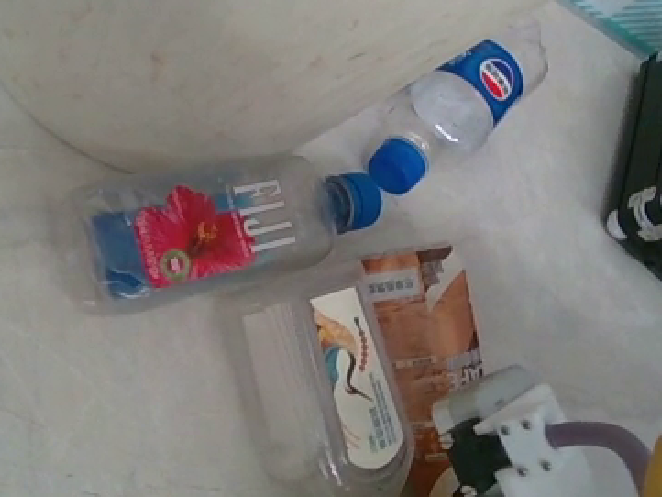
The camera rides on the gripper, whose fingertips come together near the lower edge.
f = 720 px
In the gripper's forward direction, the gap from the tips to the blue-capped bottle @ (444, 116) measures 33 cm.
The flower-labelled bottle @ (171, 235) sits 21 cm from the gripper's fingertips.
Straight-line range from the fingertips to the blue label @ (485, 66): 39 cm.
The left/right gap between the gripper fingers and the blue-capped bottle @ (444, 116) measures 10 cm to the right.
